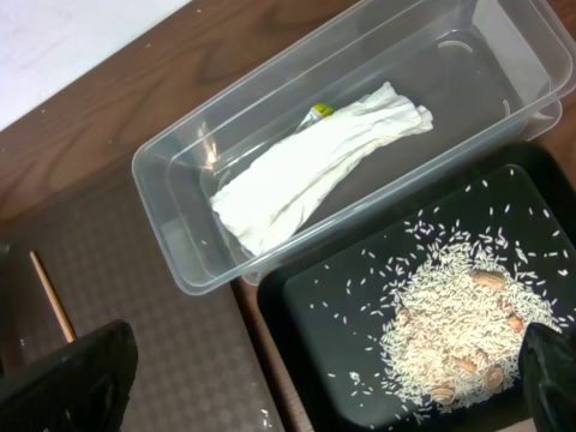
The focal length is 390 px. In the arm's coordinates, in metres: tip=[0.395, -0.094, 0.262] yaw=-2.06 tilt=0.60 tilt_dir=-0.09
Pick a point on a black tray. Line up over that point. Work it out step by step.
Black tray: at (322, 343)
Where the gripper would land: (400, 288)
Error right in the picture ≈ -0.072 m
Error up in the picture ≈ -0.053 m
Picture right, in the arm's axes = (cos(yaw), sin(yaw)) = (cos(-2.06), sin(-2.06)) = (-0.470, -0.883)
Picture up, in the arm's axes = (-sin(yaw), cos(yaw)) = (0.883, -0.470)
Move = error right × picture right + error up × picture up = -0.072 × (-0.470, -0.883) + (-0.053) × (0.883, -0.470) = (-0.013, 0.088) m
New position = tip + move = (0.395, -0.094) + (-0.013, 0.088) = (0.382, -0.006) m
Distance to move = √((-0.013)² + 0.088²) = 0.089 m
Lined up already (within 0.02 m)? 0.089 ≥ 0.02, so no
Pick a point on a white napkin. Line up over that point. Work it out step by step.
White napkin: at (267, 203)
Where the gripper would land: (400, 288)
Error right in the picture ≈ -0.113 m
Error up in the picture ≈ 0.074 m
Picture right, in the arm's axes = (cos(yaw), sin(yaw)) = (cos(-2.06), sin(-2.06)) = (-0.470, -0.883)
Picture up, in the arm's axes = (-sin(yaw), cos(yaw)) = (0.883, -0.470)
Move = error right × picture right + error up × picture up = -0.113 × (-0.470, -0.883) + 0.074 × (0.883, -0.470) = (0.118, 0.065) m
New position = tip + move = (0.395, -0.094) + (0.118, 0.065) = (0.513, -0.029) m
Distance to move = √(0.118² + 0.065²) = 0.135 m
Lined up already (within 0.02 m)? 0.135 ≥ 0.02, so no
